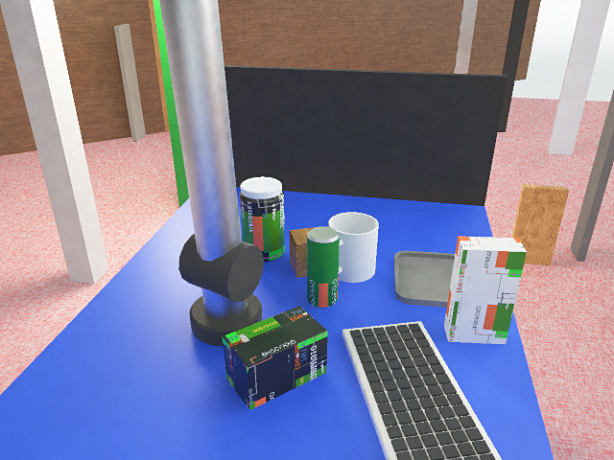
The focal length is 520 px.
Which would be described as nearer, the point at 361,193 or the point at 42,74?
the point at 361,193

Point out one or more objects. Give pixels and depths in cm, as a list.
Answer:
- jar (263, 216): 96.3 cm
- tray (423, 278): 96.0 cm
- can (322, 266): 83.9 cm
- box (274, 356): 66.8 cm

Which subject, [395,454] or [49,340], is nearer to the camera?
[395,454]

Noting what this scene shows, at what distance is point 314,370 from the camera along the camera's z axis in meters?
0.72

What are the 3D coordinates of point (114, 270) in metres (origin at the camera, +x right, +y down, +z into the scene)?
(-0.815, 0.173, 2.189)

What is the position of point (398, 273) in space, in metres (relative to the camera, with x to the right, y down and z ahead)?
(0.170, 0.081, 0.957)

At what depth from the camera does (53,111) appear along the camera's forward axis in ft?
5.79

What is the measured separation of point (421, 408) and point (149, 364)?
0.39 metres

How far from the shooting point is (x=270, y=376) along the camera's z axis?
2.224 ft

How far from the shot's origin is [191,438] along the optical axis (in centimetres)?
64.3

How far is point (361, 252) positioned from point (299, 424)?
35.2cm

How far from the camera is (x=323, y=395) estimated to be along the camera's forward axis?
2.317ft

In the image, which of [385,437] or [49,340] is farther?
[49,340]

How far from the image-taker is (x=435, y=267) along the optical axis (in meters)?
0.99

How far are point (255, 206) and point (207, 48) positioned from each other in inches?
15.26

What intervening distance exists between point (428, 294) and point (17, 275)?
74.42 inches

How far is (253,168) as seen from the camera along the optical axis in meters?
1.39

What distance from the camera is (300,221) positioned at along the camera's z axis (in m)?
1.17
